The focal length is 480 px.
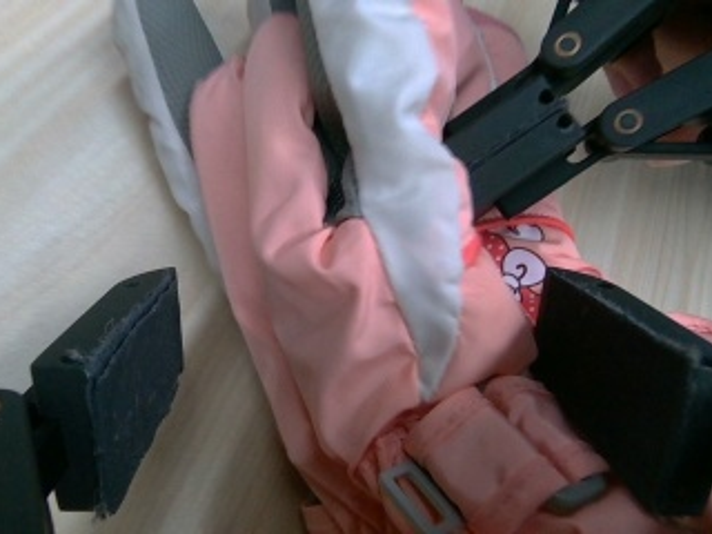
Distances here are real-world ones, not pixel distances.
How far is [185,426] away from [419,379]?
6.2 centimetres

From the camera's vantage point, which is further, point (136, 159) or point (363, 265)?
point (136, 159)

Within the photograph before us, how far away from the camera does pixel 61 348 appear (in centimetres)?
6.3

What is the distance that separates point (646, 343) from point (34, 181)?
13.7cm

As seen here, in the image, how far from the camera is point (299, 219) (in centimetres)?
9.2

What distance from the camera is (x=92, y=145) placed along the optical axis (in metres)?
0.128

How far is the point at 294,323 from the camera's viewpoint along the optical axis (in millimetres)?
94

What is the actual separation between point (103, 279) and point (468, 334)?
89 millimetres

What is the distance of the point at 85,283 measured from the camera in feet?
0.380

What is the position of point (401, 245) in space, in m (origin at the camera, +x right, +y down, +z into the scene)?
(0.008, -0.004, 0.084)

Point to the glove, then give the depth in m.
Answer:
(323, 301), 0.088 m

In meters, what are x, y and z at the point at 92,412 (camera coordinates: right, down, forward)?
(-0.035, 0.019, 0.061)

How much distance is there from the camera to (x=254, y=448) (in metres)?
0.120

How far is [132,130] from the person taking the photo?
135 mm

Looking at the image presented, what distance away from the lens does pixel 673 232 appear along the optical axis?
0.720 ft

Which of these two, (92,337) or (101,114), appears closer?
(92,337)

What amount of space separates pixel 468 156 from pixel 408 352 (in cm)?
4.8

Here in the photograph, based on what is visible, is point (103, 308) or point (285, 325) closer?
point (103, 308)
